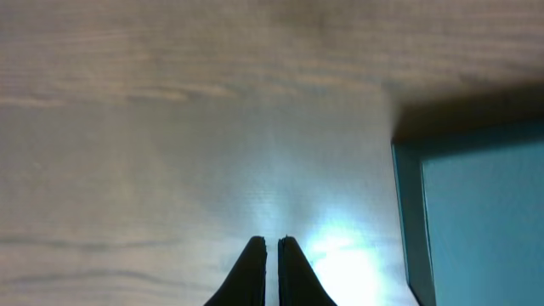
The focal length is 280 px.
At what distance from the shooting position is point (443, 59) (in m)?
0.290

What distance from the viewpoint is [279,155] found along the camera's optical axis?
32.8 centimetres

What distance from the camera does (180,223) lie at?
359 mm

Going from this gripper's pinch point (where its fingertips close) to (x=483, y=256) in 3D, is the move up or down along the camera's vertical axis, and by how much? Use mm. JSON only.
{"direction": "down", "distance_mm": 57}

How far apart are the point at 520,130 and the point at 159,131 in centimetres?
38.1

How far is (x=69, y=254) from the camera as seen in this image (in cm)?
38.7

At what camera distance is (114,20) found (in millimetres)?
322

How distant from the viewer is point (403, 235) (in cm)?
32.5

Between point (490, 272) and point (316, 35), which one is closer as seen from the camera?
point (490, 272)

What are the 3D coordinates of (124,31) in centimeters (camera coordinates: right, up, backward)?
(-17.7, 14.4, -32.3)

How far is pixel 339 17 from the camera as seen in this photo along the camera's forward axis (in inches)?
11.60

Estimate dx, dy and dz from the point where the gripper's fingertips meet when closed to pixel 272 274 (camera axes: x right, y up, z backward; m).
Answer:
(-0.001, -0.124, -0.263)

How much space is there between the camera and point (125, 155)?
35.1 cm

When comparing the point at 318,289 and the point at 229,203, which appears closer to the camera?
the point at 318,289

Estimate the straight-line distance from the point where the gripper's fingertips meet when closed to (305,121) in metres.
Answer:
0.237

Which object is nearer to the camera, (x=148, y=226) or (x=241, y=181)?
(x=241, y=181)

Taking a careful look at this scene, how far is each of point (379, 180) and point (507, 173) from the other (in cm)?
11.9

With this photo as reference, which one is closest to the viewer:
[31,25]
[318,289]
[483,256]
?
[318,289]

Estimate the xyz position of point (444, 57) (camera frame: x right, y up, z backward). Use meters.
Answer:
(0.180, 0.102, -0.290)

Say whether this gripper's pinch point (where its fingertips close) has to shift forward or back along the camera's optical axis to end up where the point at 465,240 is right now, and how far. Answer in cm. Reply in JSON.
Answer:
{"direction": "forward", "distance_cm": 14.3}

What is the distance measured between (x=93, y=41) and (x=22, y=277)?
1.185ft

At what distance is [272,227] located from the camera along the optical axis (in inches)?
13.62

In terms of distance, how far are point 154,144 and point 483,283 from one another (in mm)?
373

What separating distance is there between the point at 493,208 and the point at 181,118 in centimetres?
32.8

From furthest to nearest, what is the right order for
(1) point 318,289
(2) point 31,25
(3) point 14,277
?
(3) point 14,277
(2) point 31,25
(1) point 318,289

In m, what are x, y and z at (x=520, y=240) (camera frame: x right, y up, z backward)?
(0.210, -0.074, -0.233)

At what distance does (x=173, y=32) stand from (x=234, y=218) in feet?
0.764
